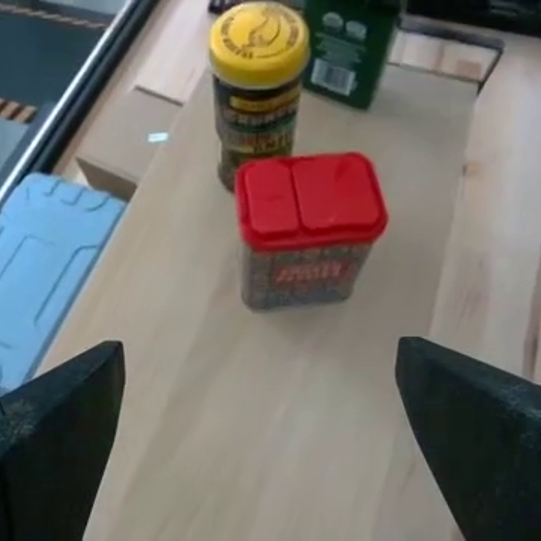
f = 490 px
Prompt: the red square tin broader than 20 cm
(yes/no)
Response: No.

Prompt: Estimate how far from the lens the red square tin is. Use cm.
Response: 21.8 cm.

